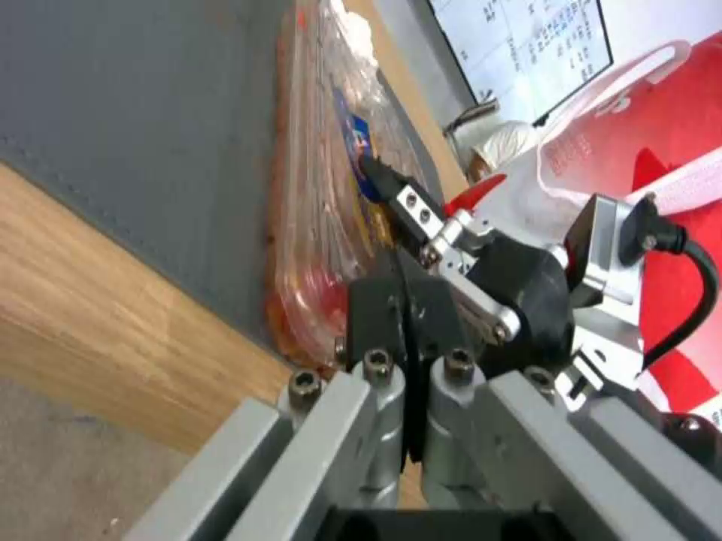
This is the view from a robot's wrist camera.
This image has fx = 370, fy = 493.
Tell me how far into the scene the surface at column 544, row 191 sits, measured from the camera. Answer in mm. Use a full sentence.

The camera is separated from the surface at column 544, row 191 by 315 millimetres.

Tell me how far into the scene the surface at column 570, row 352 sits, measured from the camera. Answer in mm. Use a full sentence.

The camera is separated from the surface at column 570, row 352 by 155 millimetres.

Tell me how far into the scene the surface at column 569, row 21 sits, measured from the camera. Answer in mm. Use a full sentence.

The camera is separated from the surface at column 569, row 21 by 2625 millimetres.

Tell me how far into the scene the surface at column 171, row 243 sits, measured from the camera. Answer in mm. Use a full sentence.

The camera is separated from the surface at column 171, row 243 by 116 millimetres.

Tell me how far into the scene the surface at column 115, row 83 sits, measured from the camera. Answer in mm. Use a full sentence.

The camera is separated from the surface at column 115, row 83 by 119 millimetres.

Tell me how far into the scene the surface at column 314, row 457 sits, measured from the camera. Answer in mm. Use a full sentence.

The camera is separated from the surface at column 314, row 457 by 66 millimetres.

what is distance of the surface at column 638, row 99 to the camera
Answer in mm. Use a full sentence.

The image puts the surface at column 638, row 99 at a depth of 306 millimetres.

